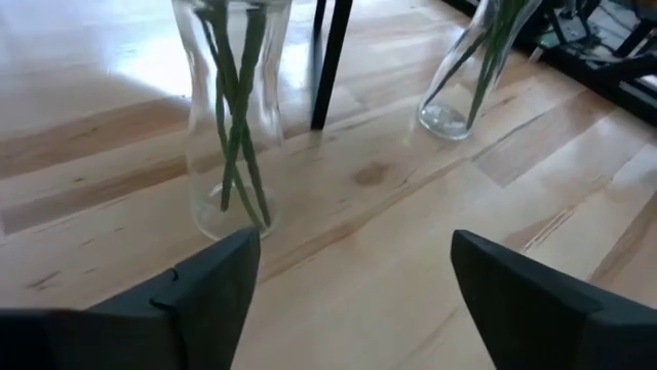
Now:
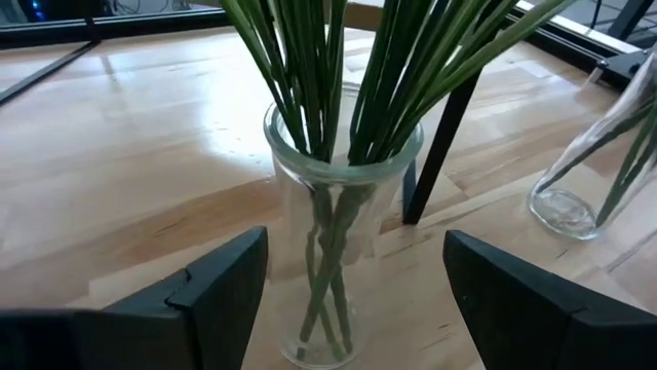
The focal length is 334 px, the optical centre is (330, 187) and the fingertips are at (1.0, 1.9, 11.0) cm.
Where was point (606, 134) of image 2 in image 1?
[468, 48]
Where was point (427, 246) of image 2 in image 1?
[333, 145]
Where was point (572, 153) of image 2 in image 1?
[445, 68]
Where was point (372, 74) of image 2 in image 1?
out of view
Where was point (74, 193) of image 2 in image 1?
out of view
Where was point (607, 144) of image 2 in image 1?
[469, 58]
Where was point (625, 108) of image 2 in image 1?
[479, 24]
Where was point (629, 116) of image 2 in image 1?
[483, 30]
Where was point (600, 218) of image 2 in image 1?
[468, 123]
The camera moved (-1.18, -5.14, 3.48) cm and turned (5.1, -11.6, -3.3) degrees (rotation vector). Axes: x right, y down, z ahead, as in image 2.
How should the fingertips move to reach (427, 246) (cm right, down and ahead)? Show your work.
In image 1: (333, 145)
Lens distortion: small
Without the rotation = (333, 145) rotated by (-5.1, 11.6, 3.3) degrees = (403, 177)
Shift in y = 177 - 246 = -69 px
Pixels from centre = 177 - 187 = -10 px
Depth = (focal length * move down - pixels from centre * move ahead) / shift = (334 * (-5.14) - (-10) * 3.48) / (-69) = (-1716.76 - (-34.8)) / (-69) = -1681.96 / (-69) = 24.4 cm
Right of the camera = (x - centre x) * depth / focal length = (427 - 330) * 24.4 / 334 = 7.1 cm
Down from the camera = (y - centre y) * depth / focal length = (246 - 187) * 24.4 / 334 = 4.3 cm
Offset = (right, down, depth) - fingertips = (7.1, 4.3, 24.4) - (1.0, 1.9, 11.0) = (6.1, 2.4, 13.4) cm
If I closed now, would that point be between the fingertips? no
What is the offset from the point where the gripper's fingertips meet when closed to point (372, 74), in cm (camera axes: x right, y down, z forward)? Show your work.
In image 1: out of view, so can't triangulate
Depth ≈ 9.0 cm
Right of the camera = (x - centre x) * depth / focal length = (372 - 330) * 9.0 / 334 = 1.1 cm
Down from the camera = (y - centre y) * depth / focal length = (74 - 187) * 9.0 / 334 = -3.0 cm
Offset = (right, down, depth) - fingertips = (1.1, -3.0, 9.0) - (1.0, 1.9, 11.0) = (0.1, -4.9, -2.0) cm
If I closed now, would that point be between the fingertips? no
